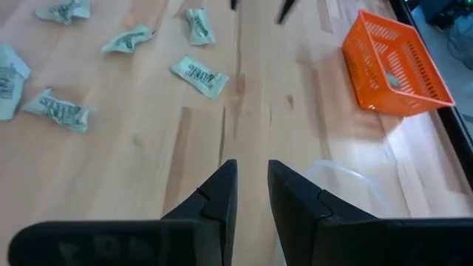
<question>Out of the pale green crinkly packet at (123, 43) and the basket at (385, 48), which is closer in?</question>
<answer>The pale green crinkly packet.</answer>
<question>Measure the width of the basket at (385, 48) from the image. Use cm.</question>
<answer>12.0 cm.</answer>
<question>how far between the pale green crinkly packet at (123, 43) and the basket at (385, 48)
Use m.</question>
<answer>0.401 m.</answer>
